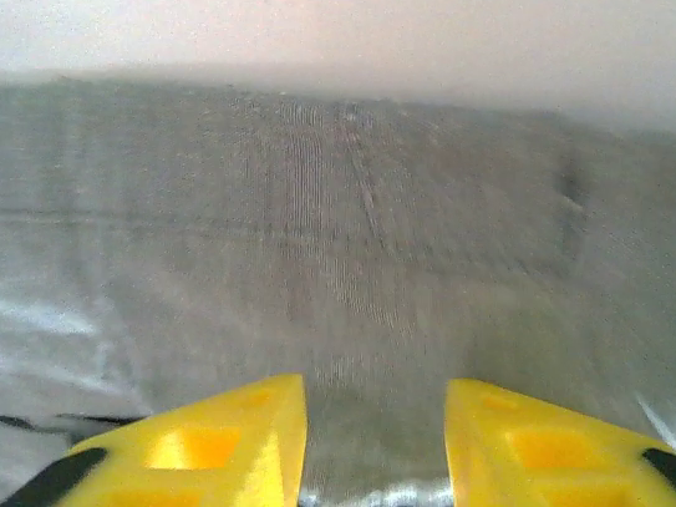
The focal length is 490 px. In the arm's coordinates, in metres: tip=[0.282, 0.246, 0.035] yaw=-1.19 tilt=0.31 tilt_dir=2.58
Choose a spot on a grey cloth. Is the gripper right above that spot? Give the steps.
Grey cloth: at (187, 242)
Going straight down, the gripper lands at: (394, 342)
Offset right in the image ≈ -0.053 m
Offset up in the image ≈ 0.009 m
Image right, in the arm's axes = (cos(yaw), sin(yaw)) = (cos(-1.19), sin(-1.19)) = (0.372, -0.928)
Image up, in the arm's axes = (-sin(yaw), cos(yaw)) = (0.928, 0.372)
Move = offset right × image right + offset up × image up = -0.053 × (0.372, -0.928) + 0.009 × (0.928, 0.372) = (-0.011, 0.053) m
New position = tip + move = (0.282, 0.246) + (-0.011, 0.053) = (0.271, 0.299) m
Length of the move = √((-0.011)² + 0.053²) = 0.054 m
Lined up (within 0.02 m)? 0.054 ≥ 0.02, so no
